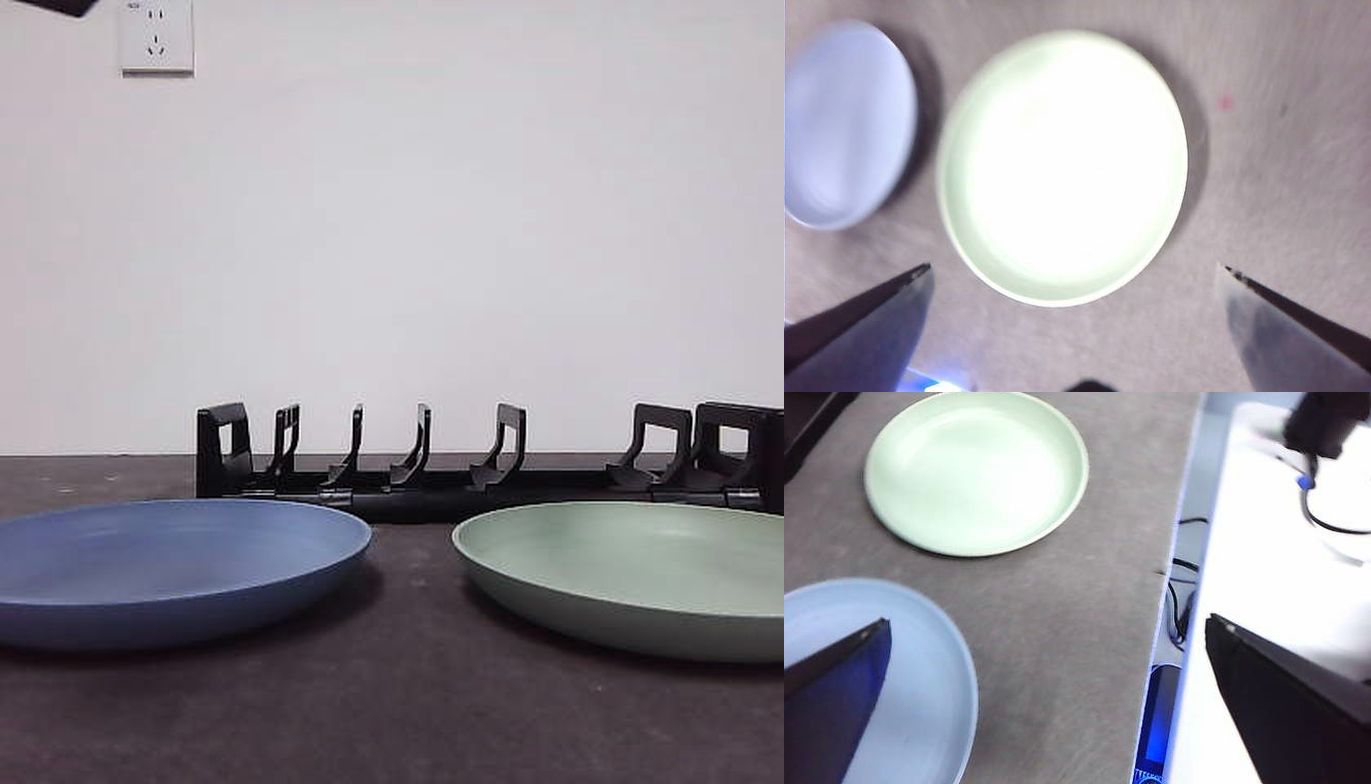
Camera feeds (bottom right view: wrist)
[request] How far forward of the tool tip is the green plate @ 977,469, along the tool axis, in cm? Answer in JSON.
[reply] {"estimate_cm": 33.5}
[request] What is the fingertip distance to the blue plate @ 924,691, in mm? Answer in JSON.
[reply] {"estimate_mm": 241}
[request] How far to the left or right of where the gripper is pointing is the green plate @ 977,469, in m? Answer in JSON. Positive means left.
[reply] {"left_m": 0.070}
